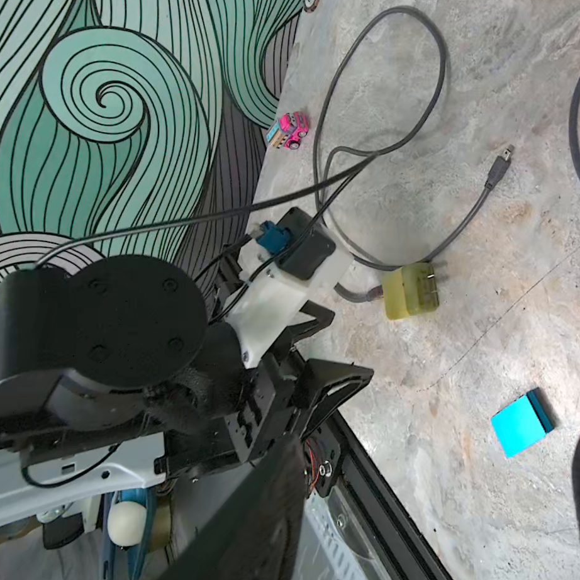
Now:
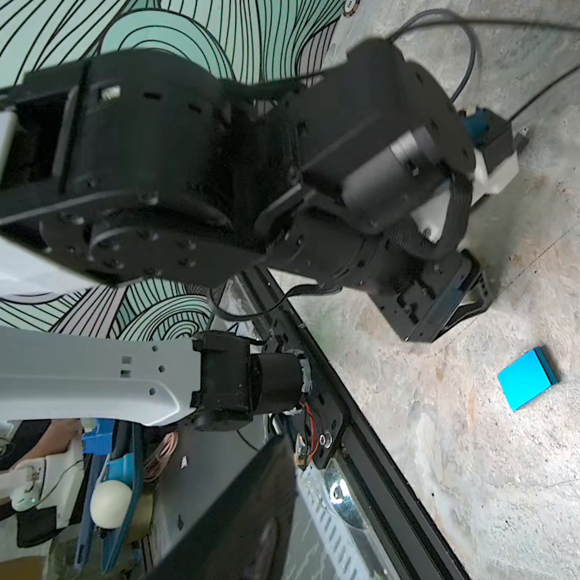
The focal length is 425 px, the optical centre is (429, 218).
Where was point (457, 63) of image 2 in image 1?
[428, 71]
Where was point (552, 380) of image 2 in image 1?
[547, 426]
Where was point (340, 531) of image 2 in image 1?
[348, 558]
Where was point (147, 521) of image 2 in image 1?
[166, 530]
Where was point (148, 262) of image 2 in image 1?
moved
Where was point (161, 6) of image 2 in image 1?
[103, 22]
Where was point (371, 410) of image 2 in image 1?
[368, 440]
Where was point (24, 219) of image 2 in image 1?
moved
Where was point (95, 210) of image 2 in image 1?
moved
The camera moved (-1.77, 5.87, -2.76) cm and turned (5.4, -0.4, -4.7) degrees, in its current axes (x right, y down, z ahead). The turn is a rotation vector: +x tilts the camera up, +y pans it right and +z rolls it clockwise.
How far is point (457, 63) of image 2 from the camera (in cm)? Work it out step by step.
In image 1: (428, 71)
Lens distortion: small, but non-square pixels can throw off triangulation
Depth ≈ 44.2 cm
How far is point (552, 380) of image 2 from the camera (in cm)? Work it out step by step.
In image 1: (547, 426)
Lens distortion: small, but non-square pixels can throw off triangulation
Depth ≈ 30.4 cm
